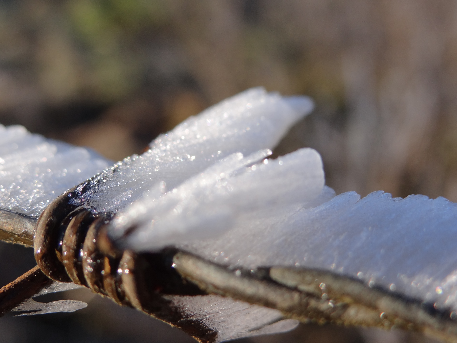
the coiled wire wrap near [106, 264] range from camera:
0.038 meters
the frost crystal near [198, 146] observed depth:
0.050 meters
the spot at [320, 219] depth estimate:
0.038 meters
the spot at [309, 235] distance from lens:
0.036 meters
viewer distance to the spot at [21, 197]:
0.048 meters
Euclidean distance the coiled wire wrap near [106, 264] to the frost crystal near [198, 146]:
0.016 meters
range the spot at [320, 219] to the spot at [309, 235]:
0.002 meters
the spot at [413, 206] depth value:
0.038 meters
